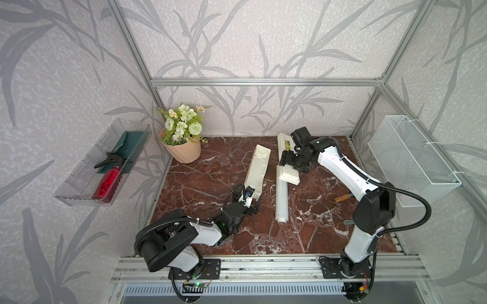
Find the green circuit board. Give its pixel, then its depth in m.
(199, 284), 0.721 m
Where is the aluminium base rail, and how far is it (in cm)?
(132, 269), 76.3 cm
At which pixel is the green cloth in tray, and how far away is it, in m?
(131, 141), 0.771 m
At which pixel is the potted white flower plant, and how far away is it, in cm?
(180, 133), 87.9 cm
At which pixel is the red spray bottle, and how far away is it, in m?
(110, 183), 0.587 m
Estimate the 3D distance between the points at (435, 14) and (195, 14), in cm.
92.8
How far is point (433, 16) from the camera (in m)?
0.716
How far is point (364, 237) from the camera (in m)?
0.549
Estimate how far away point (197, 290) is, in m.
0.733
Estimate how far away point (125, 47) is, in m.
0.807
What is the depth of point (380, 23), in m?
0.786
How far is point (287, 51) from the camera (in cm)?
87.5
